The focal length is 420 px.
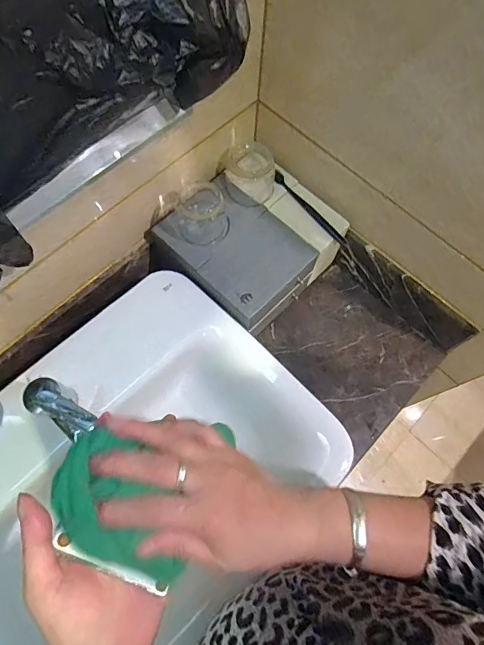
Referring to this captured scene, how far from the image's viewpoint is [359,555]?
0.308 m

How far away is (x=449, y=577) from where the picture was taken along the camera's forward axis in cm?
30.9

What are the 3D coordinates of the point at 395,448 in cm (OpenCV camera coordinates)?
(48.1, 39.4, 132.3)

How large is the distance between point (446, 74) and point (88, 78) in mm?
376

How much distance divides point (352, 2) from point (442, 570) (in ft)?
1.851

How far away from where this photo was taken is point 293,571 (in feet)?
1.117

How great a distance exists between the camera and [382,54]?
48.9cm

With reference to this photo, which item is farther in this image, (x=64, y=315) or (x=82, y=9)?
(x=64, y=315)

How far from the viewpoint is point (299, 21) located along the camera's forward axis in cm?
54.4

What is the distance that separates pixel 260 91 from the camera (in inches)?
26.90

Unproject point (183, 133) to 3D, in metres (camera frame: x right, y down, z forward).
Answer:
(-0.086, -0.279, 0.623)

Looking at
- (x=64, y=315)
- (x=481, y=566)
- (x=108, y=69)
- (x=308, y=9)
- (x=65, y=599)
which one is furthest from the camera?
(x=64, y=315)

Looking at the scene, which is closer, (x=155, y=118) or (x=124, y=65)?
(x=124, y=65)

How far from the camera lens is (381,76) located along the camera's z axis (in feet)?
1.669

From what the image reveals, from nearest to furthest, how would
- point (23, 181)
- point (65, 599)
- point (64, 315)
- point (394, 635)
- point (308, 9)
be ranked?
point (394, 635) < point (65, 599) < point (23, 181) < point (308, 9) < point (64, 315)

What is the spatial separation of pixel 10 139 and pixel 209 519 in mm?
392

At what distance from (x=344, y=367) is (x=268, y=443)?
211 millimetres

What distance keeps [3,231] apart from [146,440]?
0.980 ft

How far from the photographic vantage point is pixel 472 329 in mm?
705

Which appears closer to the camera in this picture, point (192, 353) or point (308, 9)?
point (308, 9)

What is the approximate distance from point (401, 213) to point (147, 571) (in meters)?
0.570

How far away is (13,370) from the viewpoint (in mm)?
662

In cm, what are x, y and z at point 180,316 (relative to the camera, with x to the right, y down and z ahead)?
(-10.1, -1.0, 69.3)
